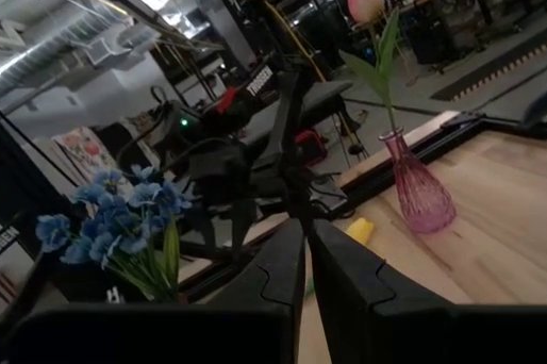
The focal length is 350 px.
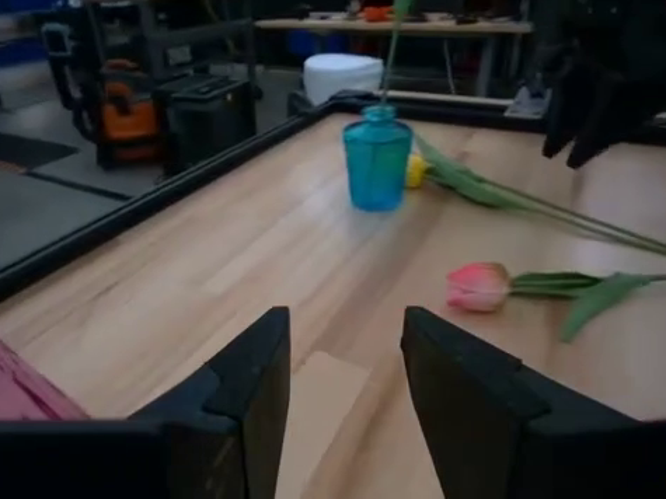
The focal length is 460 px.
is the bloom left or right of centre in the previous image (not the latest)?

left

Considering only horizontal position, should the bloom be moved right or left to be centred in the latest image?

left

